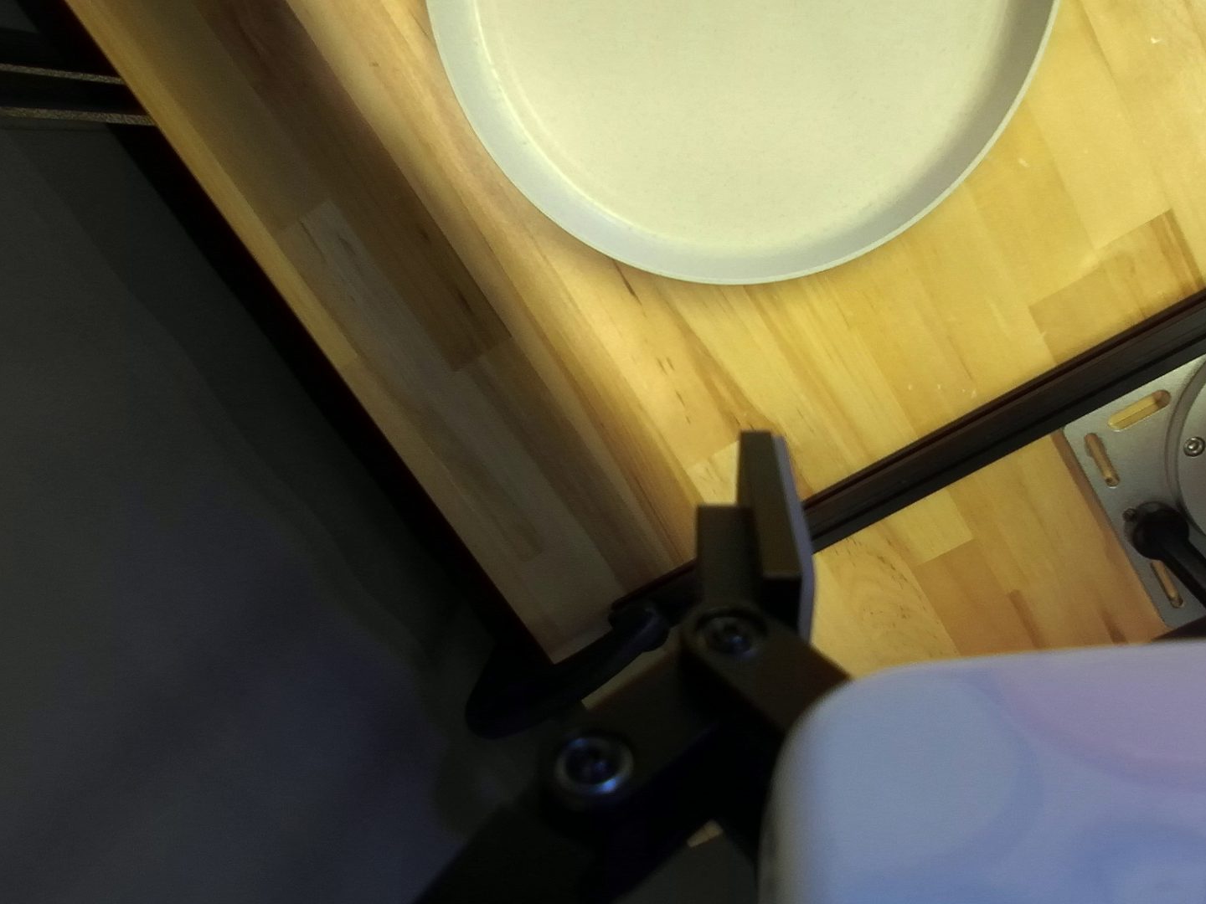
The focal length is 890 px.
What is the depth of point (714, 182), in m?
0.389
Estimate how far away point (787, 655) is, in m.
0.100
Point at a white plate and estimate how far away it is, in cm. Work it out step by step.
Position in the image: (745, 125)
Edges: (482, 142), (993, 142)
Span in pixels = 993 - 482 = 511 px
True span ≈ 21.3 cm
Distance = focal length · true span / span in pixels = 890 · 21.3 / 511 = 37.1 cm
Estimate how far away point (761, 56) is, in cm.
37.2
